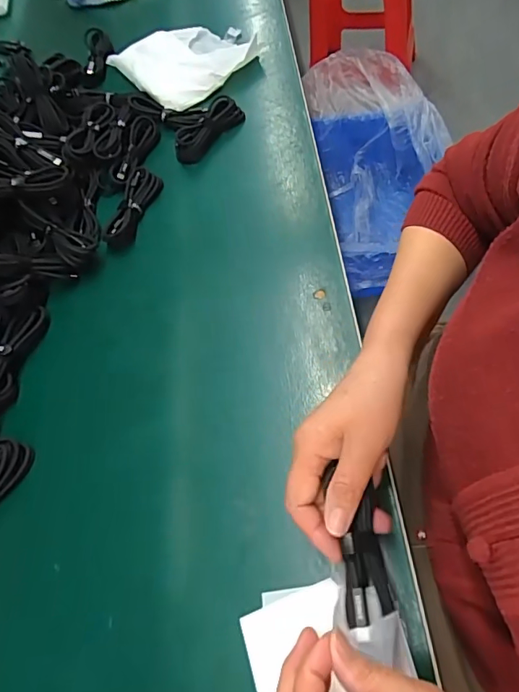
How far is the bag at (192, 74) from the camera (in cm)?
67.3
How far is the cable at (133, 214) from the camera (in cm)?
52.9
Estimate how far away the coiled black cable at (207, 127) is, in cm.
58.5
